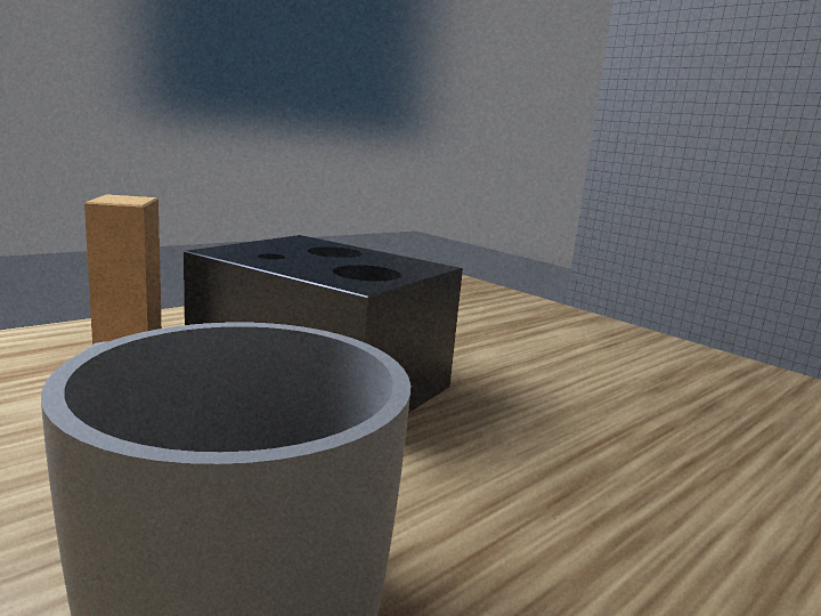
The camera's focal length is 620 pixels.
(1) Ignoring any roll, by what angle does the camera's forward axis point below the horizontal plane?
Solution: about 16°
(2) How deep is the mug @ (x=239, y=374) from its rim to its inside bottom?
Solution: about 6 centimeters
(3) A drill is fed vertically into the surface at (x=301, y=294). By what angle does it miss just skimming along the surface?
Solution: about 0°
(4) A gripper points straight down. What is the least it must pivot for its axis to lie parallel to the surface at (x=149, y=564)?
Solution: about 2°
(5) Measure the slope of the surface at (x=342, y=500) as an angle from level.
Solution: about 88°
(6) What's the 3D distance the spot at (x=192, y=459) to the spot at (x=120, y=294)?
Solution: about 20 centimeters
